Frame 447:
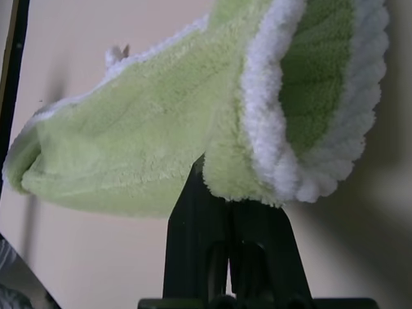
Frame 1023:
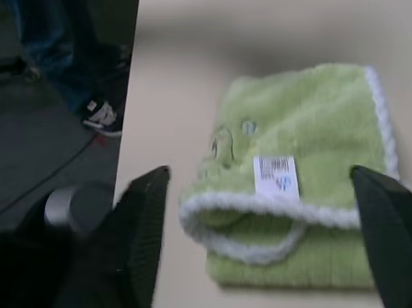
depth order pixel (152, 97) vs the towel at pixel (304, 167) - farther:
pixel (152, 97)
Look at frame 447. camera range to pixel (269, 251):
0.08 m
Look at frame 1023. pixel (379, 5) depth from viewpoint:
0.31 m
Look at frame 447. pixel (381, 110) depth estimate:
0.13 m
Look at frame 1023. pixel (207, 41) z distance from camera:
0.37 m
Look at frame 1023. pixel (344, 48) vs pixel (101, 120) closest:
pixel (344, 48)
